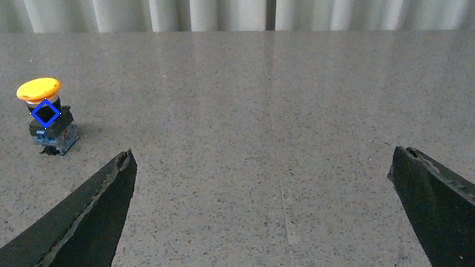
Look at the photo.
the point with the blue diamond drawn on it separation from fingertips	11 in.
